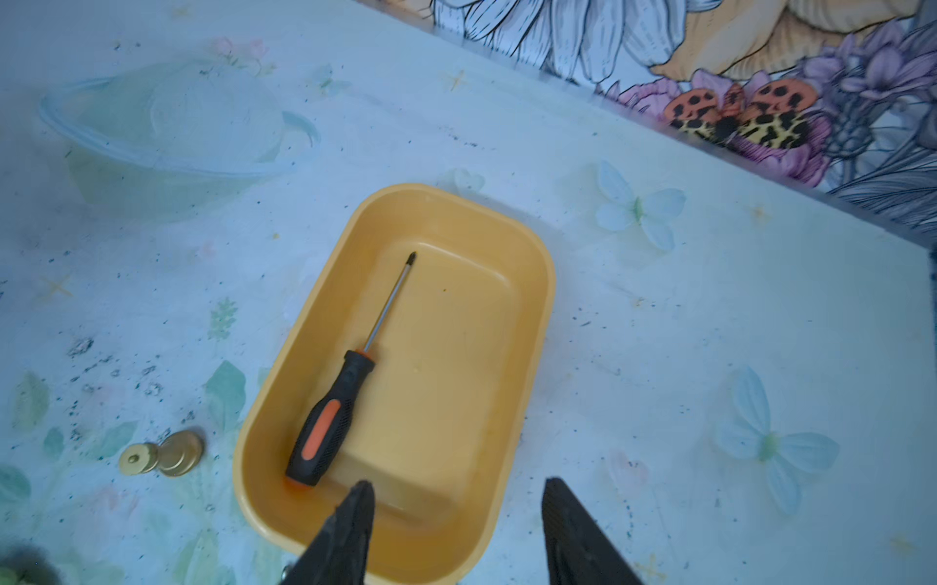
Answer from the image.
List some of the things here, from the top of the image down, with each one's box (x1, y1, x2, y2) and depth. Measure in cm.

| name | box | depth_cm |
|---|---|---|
| clear plastic bowl | [39, 60, 321, 216] | 33.4 |
| yellow plastic tray | [234, 184, 555, 584] | 26.8 |
| black orange screwdriver | [286, 252, 416, 486] | 23.3 |
| brass weight | [119, 430, 204, 477] | 23.6 |

